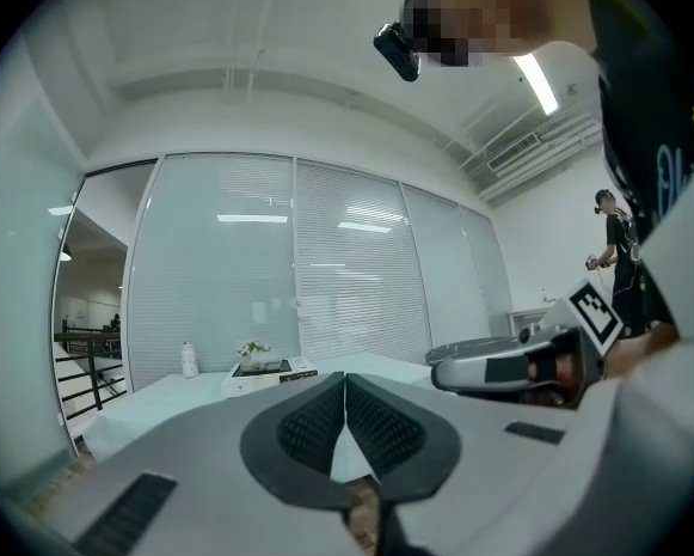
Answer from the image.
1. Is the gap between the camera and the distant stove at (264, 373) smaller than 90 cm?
yep
